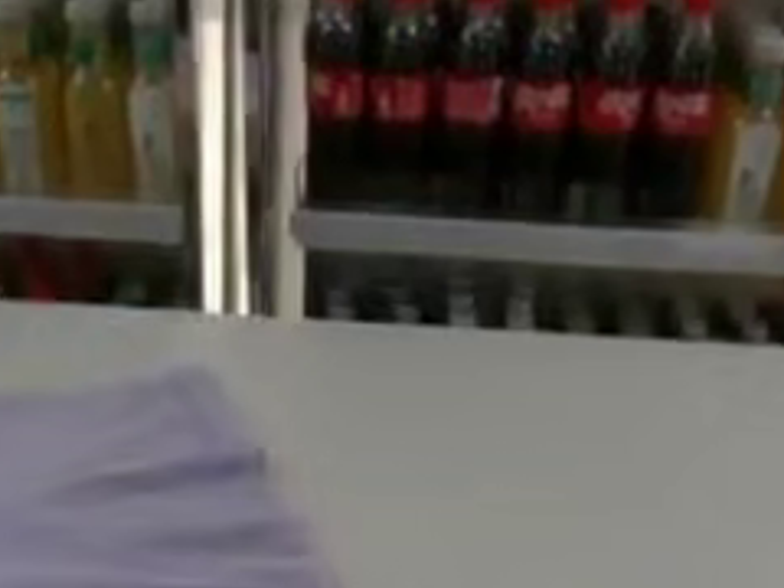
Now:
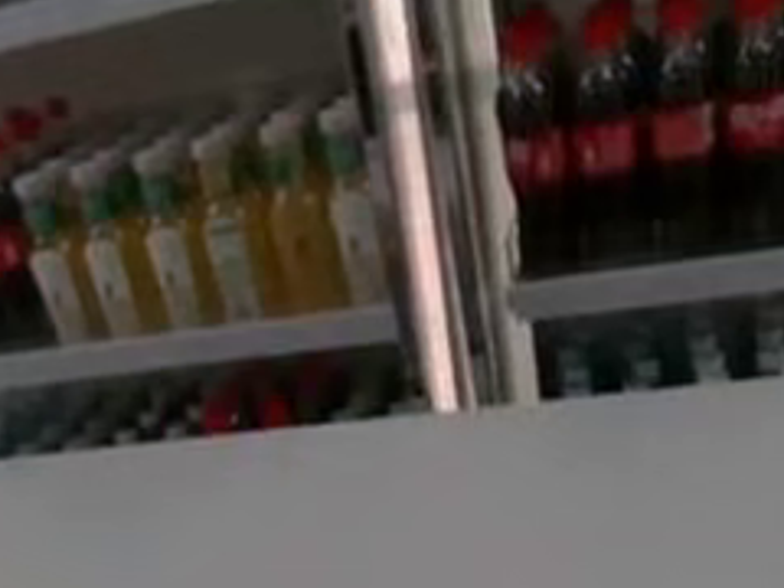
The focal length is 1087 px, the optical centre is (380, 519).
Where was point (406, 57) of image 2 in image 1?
out of view
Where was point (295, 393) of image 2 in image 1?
[60, 279]
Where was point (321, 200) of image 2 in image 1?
[121, 89]
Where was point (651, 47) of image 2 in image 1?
[454, 12]
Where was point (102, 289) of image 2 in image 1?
out of view
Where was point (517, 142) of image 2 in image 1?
[320, 74]
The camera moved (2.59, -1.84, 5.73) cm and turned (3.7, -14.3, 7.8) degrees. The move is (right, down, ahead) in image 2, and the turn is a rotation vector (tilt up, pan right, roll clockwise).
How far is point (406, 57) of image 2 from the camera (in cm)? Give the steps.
Match in image 1: out of view, so can't triangulate
Depth by eye ≈ 93.4 cm
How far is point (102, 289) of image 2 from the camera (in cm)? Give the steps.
Match in image 1: out of view, so can't triangulate
Depth by eye ≈ 121.7 cm
